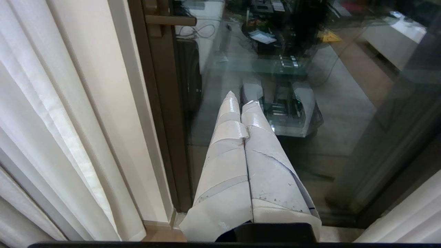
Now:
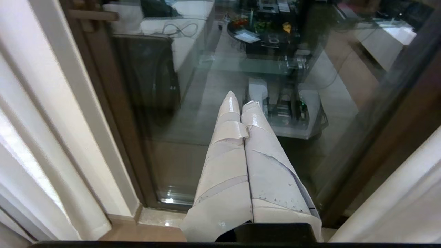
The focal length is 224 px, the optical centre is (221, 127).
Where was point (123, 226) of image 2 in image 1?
[158, 232]
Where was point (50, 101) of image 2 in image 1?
[109, 108]
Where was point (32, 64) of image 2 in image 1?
[99, 71]
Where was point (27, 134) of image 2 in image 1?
[88, 142]
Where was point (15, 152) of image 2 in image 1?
[77, 161]
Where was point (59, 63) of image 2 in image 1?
[127, 69]
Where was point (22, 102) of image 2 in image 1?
[86, 109]
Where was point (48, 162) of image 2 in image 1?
[102, 170]
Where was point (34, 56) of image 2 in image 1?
[103, 62]
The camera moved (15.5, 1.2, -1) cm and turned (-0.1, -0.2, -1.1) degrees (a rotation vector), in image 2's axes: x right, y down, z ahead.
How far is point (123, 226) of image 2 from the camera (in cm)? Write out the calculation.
In image 1: (158, 232)
Lens distortion: small
Without the rotation = (158, 232) rotated by (0.1, 0.2, 1.1) degrees = (157, 230)
Shift in x = 157 − 123 = 34 px
Pixels from centre = 157 − 221 = -64 px
Depth = (focal length × move right − pixels from centre × move ahead) / shift = (224 × 15.5 − (-64) × (-1)) / 34 = (3472 − 64) / 34 = 3408 / 34 = 100.2 cm
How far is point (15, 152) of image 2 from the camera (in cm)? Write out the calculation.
In image 1: (77, 161)
Lens distortion: too large to triangulate
Depth by eye ≈ 51.3 cm
